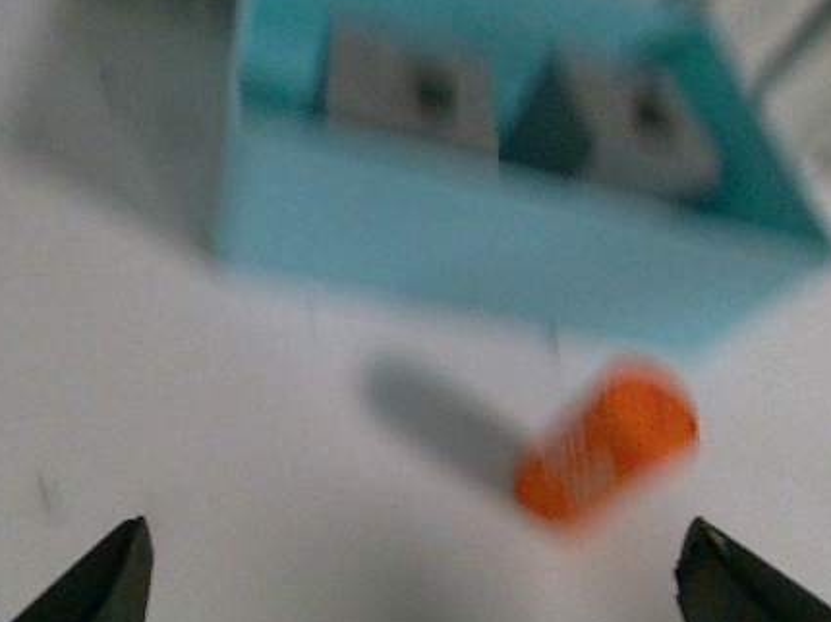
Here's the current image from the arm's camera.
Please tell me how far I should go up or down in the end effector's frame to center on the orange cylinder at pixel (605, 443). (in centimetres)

Move 12.2 centimetres down.

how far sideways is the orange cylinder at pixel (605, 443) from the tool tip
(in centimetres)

10.9 centimetres to the right or so.

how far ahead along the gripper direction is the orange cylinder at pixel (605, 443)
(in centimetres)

18.7 centimetres forward.

